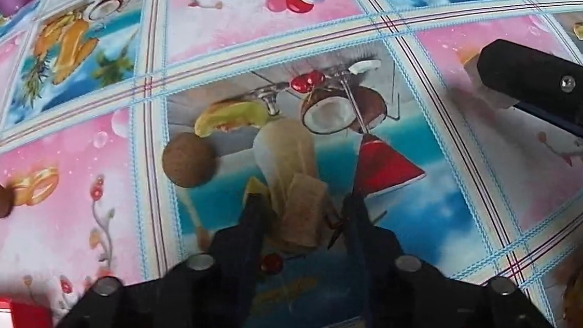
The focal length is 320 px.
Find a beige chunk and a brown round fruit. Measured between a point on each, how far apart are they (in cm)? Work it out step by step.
Beige chunk: at (306, 199), depth ≈ 12.5 cm
Brown round fruit: at (189, 159), depth ≈ 13.2 cm
Difference in the image plane ≈ 5.3 cm
Depth difference = 13.2 - 12.5 = 0.7 cm
Distance = √(difference in the image plane² + depth difference²) = √(5.3² + 0.7²) = 5.3 cm
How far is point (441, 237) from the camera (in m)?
0.118
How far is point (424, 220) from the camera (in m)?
0.123
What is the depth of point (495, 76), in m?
0.096
